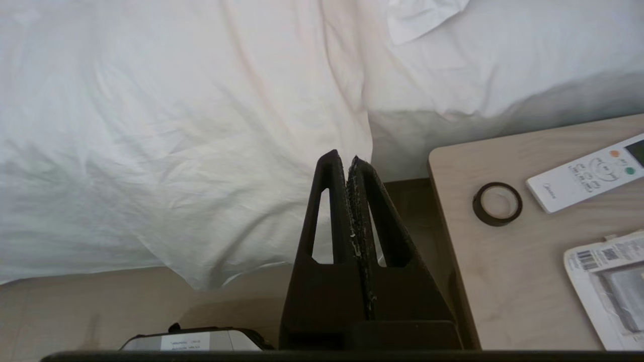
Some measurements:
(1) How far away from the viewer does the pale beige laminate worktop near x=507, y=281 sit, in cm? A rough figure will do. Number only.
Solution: 39
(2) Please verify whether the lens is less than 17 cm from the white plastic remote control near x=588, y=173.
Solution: No
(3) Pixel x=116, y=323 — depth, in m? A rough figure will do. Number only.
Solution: 0.92
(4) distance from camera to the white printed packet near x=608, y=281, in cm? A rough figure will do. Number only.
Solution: 36
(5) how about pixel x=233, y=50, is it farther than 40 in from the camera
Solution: No
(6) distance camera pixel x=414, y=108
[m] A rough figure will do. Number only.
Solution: 0.45
